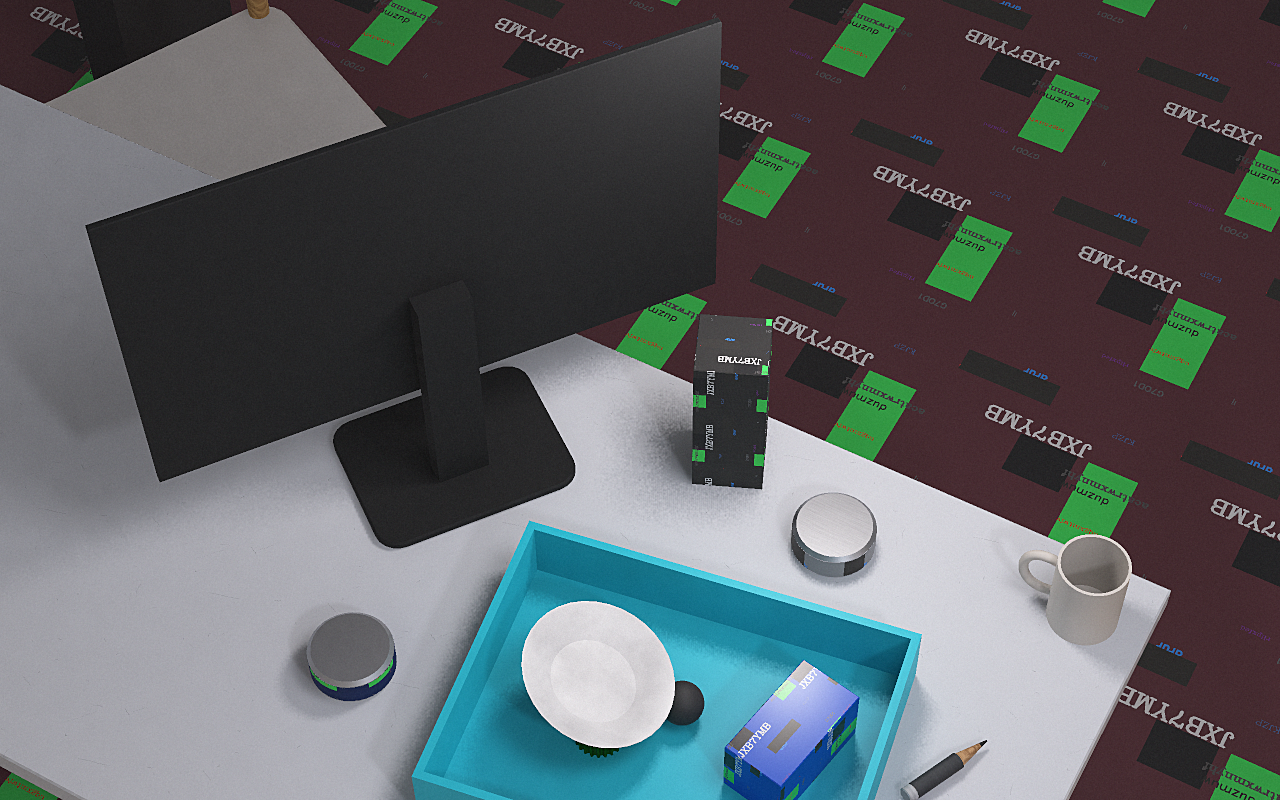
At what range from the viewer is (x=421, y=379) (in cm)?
239.6

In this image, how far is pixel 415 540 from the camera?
2468 mm

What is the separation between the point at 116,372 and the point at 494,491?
17.48 inches

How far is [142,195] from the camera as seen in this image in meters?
2.767

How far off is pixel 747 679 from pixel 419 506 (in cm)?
38.7

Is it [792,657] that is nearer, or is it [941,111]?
[792,657]

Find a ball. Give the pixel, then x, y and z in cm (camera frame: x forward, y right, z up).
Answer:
(686, 704), at (231.1, 4.4, -28.9)

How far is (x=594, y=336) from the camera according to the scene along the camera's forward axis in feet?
11.408

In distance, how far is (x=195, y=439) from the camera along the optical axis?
7.645ft

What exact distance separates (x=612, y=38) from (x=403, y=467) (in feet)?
4.860

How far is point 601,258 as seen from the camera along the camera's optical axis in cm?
239.0

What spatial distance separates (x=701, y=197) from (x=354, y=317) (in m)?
0.362

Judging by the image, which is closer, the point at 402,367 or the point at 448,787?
the point at 448,787

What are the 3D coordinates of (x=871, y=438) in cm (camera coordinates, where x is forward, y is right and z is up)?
(336.3, 32.0, -5.3)

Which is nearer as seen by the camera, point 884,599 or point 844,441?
point 884,599

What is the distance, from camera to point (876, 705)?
2.353 meters

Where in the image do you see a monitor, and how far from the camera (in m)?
(422, 280), 2.299 m

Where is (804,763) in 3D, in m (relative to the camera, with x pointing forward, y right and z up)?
(2.246, 0.152, -0.335)

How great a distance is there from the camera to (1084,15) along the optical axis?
3.863 m
